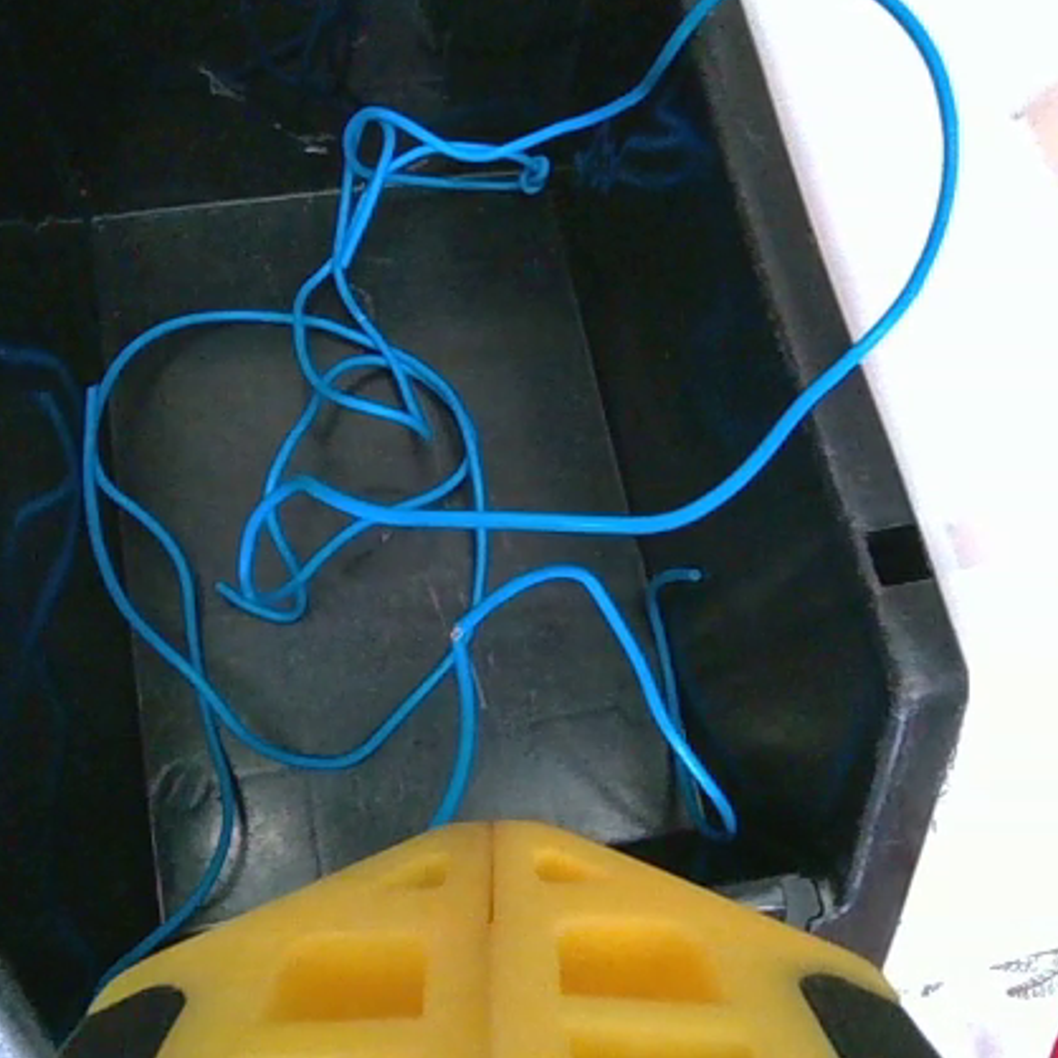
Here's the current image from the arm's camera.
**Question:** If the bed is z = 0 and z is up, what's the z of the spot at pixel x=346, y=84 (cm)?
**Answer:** It's 3.7 cm up.

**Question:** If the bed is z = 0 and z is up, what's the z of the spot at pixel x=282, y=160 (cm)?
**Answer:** It's 1.5 cm up.

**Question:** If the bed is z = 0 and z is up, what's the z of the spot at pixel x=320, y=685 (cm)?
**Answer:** Its height is 0.0 cm.

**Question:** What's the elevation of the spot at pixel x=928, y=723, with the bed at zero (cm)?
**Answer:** It's 7.4 cm up.

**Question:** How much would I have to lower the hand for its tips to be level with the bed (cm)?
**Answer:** The drop is 8.6 cm.

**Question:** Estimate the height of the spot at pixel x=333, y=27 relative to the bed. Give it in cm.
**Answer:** Its height is 5.2 cm.

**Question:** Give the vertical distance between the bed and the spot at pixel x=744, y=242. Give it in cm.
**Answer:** It's 7.5 cm up.

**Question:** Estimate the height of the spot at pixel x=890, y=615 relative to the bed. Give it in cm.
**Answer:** Its height is 7.7 cm.

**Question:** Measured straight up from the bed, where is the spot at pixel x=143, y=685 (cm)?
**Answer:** It's 0.0 cm up.

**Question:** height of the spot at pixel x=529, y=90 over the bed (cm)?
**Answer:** It's 3.3 cm up.

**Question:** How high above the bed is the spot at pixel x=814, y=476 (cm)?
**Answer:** Its height is 7.4 cm.

